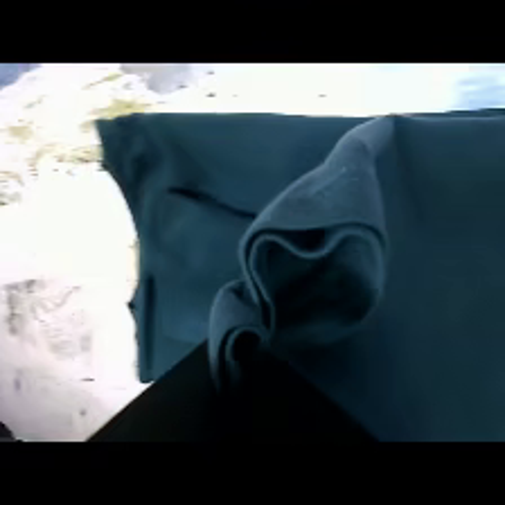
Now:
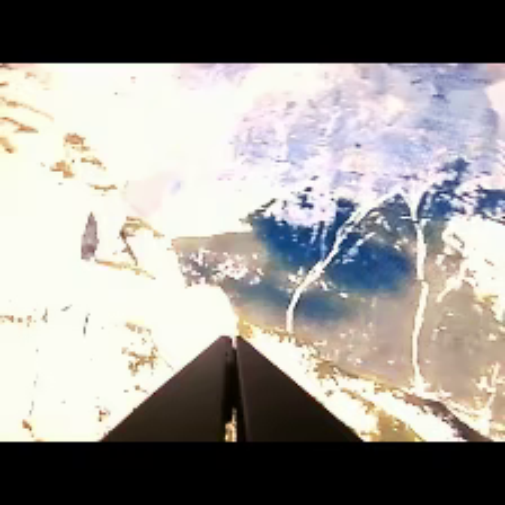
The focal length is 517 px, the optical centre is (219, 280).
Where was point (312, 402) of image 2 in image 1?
on the gripper
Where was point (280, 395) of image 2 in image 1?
on the gripper
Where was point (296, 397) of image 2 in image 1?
on the gripper
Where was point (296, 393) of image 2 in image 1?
on the gripper
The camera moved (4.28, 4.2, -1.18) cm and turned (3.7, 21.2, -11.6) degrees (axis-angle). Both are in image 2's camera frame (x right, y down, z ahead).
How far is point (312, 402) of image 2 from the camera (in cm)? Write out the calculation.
Match in image 1: it moves with the camera, so can't triangulate
Depth by eye: about 13.5 cm
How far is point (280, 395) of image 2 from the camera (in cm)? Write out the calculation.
Match in image 1: it moves with the camera, so can't triangulate
Depth by eye: about 14.2 cm
